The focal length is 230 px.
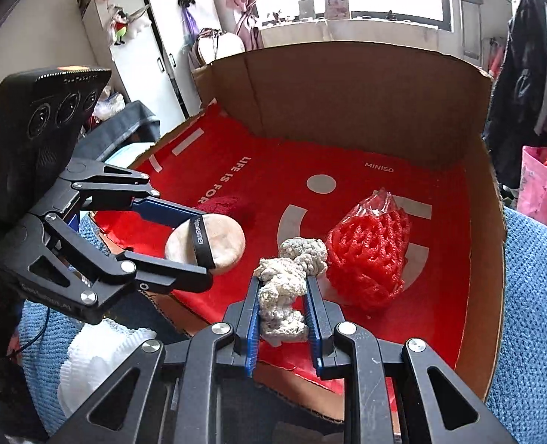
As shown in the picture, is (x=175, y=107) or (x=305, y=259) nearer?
(x=305, y=259)

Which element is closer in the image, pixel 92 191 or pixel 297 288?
pixel 297 288

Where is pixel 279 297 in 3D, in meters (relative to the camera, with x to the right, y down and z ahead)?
(0.002, 0.032, 0.094)

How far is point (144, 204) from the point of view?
14.1 cm

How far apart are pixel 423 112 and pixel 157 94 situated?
174.2 cm

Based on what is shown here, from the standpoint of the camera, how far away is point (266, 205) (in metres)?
0.234

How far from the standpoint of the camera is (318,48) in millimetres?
193

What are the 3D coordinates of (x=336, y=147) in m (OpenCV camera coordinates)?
(0.080, -0.097, 0.280)

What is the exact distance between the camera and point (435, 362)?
4.6 centimetres

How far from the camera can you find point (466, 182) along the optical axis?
165 millimetres

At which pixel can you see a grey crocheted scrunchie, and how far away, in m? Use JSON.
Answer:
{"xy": [287, 290], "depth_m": 0.094}

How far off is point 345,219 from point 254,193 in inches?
5.15

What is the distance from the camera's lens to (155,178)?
27.1cm

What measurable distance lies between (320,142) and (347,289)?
0.713ft

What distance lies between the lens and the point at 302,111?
270 mm

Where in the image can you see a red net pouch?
[369, 248]

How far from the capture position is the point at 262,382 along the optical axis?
0.309ft

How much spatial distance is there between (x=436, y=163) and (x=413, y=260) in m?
0.133

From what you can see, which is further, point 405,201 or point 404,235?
point 405,201

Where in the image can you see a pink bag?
[545, 188]

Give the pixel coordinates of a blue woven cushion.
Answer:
[537,305]
